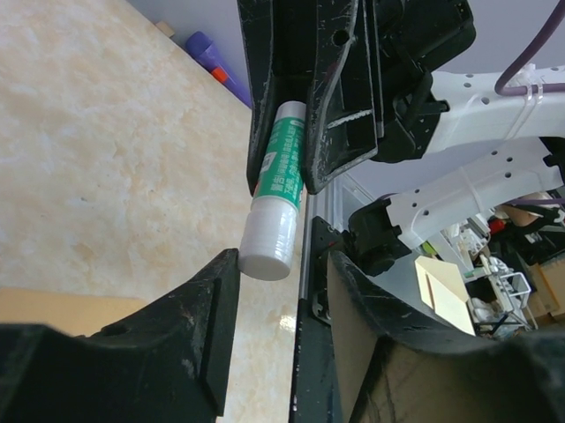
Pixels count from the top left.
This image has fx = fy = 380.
[request] Find the real distance, not the image one, between pixel [363, 385] and pixel [226, 48].
[reply] 73.0 centimetres
[request] What distance separates pixel [281, 150] from the camera?
[reply] 16.5 centimetres
[request] Which is closest to the camera between pixel [134, 113] and pixel [227, 270]?
[reply] pixel [227, 270]
[request] dist pixel [175, 166] to pixel [45, 283]?
[reply] 22.3 centimetres
[request] Say the depth of pixel [226, 48].
[reply] 70.9 centimetres
